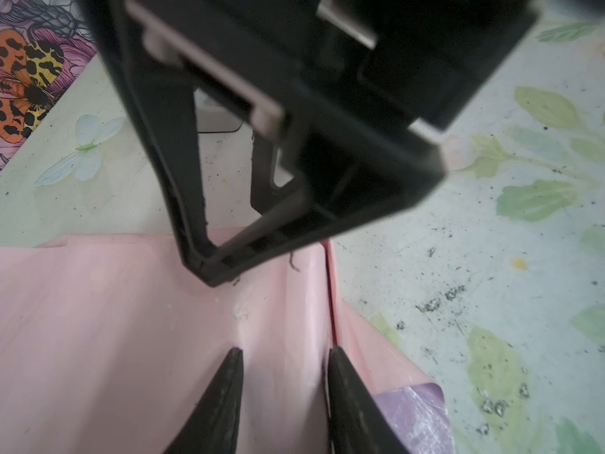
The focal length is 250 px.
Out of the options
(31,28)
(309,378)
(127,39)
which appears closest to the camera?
(127,39)

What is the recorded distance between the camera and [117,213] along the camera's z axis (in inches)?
9.27

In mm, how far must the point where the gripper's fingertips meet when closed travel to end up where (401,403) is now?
85

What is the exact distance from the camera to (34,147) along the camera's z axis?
302 millimetres

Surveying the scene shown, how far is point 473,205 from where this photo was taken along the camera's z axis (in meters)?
0.187

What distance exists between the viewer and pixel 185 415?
9.4cm

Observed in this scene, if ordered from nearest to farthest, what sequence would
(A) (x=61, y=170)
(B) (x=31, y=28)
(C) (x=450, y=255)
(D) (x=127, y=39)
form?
(D) (x=127, y=39), (C) (x=450, y=255), (A) (x=61, y=170), (B) (x=31, y=28)

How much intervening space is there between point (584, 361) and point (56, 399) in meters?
0.251

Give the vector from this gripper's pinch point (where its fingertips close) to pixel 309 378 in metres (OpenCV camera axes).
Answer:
(0.009, -0.001, -0.008)

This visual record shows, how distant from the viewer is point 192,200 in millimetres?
72

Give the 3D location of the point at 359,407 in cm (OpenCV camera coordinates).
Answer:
(1.4, 4.4, 6.9)

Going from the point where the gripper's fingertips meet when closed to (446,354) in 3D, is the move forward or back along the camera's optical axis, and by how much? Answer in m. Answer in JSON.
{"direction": "forward", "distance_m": 0.058}

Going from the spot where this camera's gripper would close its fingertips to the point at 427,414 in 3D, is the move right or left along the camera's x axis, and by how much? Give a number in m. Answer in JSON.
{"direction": "right", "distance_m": 0.071}

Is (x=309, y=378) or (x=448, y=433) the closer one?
(x=309, y=378)

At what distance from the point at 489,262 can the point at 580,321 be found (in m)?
0.047

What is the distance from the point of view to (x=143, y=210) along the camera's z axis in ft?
0.760

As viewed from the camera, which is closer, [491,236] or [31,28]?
[491,236]

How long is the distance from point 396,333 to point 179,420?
122 mm

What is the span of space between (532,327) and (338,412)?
0.452 ft

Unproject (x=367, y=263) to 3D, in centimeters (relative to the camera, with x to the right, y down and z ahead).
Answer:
(4.4, 2.3, 18.1)

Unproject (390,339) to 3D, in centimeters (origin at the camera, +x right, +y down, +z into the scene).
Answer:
(5.2, 6.3, 16.0)

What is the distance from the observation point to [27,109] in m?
0.339

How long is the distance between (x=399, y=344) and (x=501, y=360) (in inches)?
2.06

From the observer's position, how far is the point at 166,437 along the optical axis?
0.304 ft

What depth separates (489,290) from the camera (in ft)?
0.538

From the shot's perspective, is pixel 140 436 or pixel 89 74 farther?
pixel 89 74

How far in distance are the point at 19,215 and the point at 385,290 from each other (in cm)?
37.3
